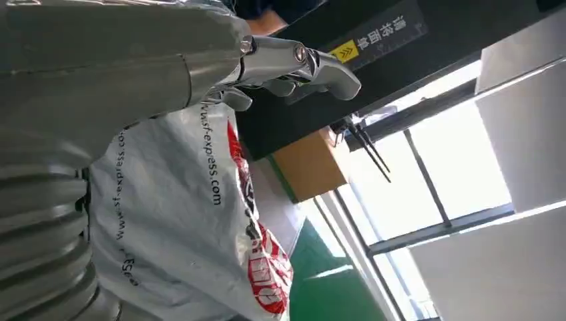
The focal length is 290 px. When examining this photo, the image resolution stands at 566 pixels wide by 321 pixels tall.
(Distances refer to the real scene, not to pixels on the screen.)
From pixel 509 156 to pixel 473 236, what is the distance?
2.586 feet

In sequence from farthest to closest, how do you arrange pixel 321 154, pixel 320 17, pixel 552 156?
pixel 552 156 > pixel 321 154 > pixel 320 17

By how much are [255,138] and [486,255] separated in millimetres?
2944

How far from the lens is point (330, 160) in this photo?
0.544 meters

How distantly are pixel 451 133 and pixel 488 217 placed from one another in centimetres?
80.4

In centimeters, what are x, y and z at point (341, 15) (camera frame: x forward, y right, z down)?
(34.6, 6.5, -17.9)

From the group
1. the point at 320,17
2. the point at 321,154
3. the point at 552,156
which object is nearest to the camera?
the point at 320,17

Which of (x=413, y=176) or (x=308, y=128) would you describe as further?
(x=413, y=176)

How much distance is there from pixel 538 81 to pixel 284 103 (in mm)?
2586

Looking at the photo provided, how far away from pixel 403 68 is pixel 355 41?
0.219 feet

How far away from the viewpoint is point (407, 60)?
0.341 m

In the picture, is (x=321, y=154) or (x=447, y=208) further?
(x=447, y=208)

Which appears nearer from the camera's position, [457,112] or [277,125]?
[277,125]

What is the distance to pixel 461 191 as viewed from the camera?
2602 mm

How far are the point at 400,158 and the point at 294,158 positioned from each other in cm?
244.8

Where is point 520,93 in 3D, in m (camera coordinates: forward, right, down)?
(2.155, 1.772, -0.524)

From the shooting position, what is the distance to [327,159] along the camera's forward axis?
0.545 m

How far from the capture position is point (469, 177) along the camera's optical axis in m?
2.556

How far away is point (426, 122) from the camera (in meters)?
2.594

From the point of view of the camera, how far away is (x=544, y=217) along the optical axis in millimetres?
2331

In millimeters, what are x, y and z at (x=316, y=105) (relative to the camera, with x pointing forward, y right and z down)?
(385, 38, -75)

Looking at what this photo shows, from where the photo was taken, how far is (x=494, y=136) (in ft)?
7.427

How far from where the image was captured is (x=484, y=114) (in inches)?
88.89
